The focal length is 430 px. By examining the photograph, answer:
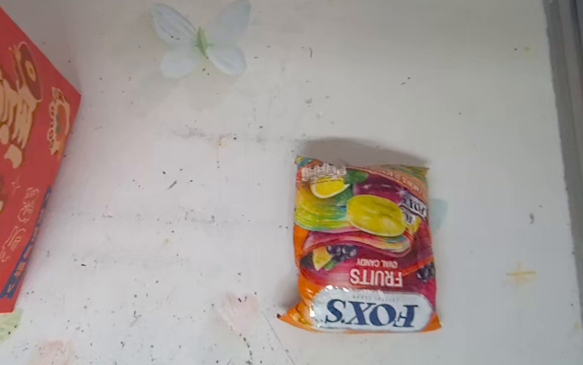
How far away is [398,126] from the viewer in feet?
1.439

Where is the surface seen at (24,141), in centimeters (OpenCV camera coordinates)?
(-19.3, -2.7, 27.4)

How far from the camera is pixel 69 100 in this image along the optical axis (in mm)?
361

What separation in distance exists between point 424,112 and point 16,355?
0.433m

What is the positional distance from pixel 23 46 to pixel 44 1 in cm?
18.3

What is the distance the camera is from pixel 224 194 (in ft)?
1.311

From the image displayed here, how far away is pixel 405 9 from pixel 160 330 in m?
0.378

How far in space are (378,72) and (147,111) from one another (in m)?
0.230

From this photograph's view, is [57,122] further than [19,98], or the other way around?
[57,122]

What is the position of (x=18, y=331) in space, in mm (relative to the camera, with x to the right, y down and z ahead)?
(-248, 128, 342)

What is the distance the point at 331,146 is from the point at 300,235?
93mm

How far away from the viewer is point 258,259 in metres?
0.391

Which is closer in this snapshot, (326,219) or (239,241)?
(326,219)

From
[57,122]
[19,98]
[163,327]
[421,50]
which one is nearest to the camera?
[19,98]

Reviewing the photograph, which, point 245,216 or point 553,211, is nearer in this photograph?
point 245,216

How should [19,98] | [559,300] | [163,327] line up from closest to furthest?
[19,98] < [163,327] < [559,300]

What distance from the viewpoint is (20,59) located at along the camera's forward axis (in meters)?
0.265

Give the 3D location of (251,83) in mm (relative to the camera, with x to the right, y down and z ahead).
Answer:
(-44, -91, 428)

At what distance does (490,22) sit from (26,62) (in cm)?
43.2

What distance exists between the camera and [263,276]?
388 millimetres

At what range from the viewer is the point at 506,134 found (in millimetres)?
451

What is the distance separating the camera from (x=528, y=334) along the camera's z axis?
41.1 centimetres

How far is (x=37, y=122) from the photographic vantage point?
0.942ft
